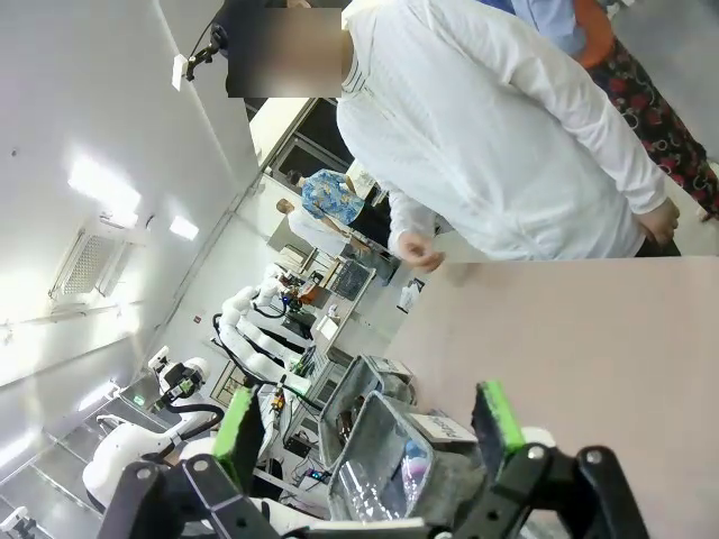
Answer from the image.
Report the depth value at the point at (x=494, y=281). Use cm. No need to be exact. 75 cm
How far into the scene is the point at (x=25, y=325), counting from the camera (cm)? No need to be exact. 221 cm
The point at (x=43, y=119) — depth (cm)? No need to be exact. 154 cm
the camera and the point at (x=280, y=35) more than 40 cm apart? yes
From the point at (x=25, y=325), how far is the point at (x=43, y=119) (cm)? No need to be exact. 156 cm
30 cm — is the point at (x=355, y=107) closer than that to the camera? no
